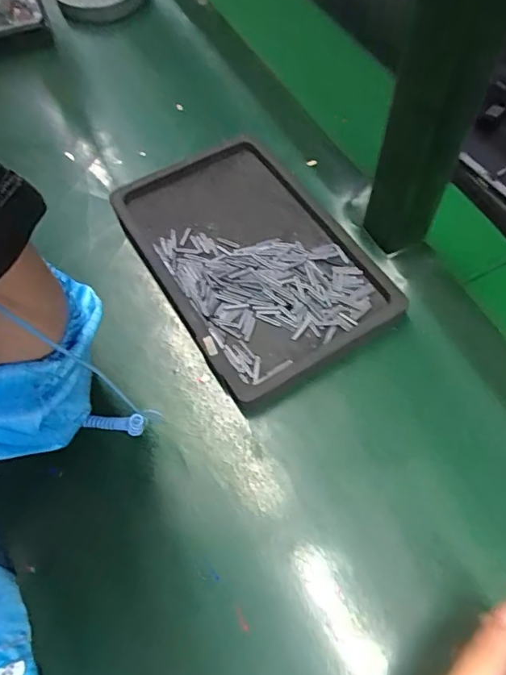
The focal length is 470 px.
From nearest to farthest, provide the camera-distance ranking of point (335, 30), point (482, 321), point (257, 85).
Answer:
1. point (482, 321)
2. point (257, 85)
3. point (335, 30)

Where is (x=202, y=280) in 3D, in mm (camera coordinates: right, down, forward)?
(-40, -46, 395)

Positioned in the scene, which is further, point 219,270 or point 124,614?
point 219,270

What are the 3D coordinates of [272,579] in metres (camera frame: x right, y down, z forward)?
(0.015, 0.176, 0.333)

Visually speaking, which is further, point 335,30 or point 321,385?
point 335,30

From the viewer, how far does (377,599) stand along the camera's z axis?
12.21 inches

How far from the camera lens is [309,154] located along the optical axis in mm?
481

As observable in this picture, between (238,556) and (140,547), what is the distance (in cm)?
7.0

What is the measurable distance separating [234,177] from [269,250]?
0.312 ft

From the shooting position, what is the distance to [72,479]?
1.116 feet

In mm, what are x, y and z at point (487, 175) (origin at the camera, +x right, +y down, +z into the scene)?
(222, -152, 436)

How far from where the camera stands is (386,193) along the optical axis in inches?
15.48

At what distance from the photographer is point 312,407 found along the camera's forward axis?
364 mm

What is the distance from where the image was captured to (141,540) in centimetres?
33.8

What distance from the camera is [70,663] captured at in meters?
0.292

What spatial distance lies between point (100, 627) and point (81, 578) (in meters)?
0.034

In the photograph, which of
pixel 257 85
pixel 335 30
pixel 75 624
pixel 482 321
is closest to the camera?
pixel 75 624

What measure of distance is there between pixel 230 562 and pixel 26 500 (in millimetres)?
148

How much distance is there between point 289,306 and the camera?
38.1 cm

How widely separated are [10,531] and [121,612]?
0.092 meters

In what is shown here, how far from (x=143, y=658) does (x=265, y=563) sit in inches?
3.84

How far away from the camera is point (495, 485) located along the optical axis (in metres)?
0.308

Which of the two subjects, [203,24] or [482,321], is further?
[203,24]
